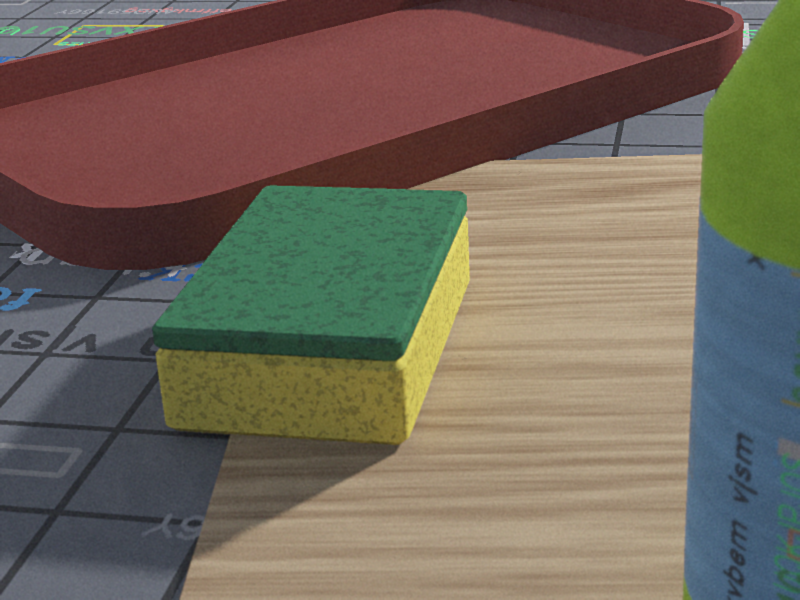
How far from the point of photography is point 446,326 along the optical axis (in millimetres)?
367

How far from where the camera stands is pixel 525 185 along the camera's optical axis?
0.471 metres

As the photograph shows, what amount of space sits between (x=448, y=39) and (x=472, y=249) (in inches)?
9.30

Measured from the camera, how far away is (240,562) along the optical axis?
287mm

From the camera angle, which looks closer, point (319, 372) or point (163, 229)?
point (319, 372)

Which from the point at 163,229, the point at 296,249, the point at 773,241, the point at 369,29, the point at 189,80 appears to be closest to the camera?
the point at 773,241

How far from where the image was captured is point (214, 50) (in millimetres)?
632

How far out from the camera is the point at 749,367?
21.2cm

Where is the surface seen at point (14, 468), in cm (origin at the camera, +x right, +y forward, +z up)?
(-9.1, 32.8, -4.0)

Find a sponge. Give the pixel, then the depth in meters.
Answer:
(317, 316), 0.324 meters

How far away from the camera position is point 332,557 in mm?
287

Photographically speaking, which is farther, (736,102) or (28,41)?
(28,41)

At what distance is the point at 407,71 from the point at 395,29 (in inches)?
2.78

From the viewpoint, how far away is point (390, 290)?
335 mm

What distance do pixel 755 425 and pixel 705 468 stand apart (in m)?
0.018

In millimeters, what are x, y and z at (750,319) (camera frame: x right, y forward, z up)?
(52, 209, -3)

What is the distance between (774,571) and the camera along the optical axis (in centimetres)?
22.1

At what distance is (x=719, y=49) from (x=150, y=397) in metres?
0.302
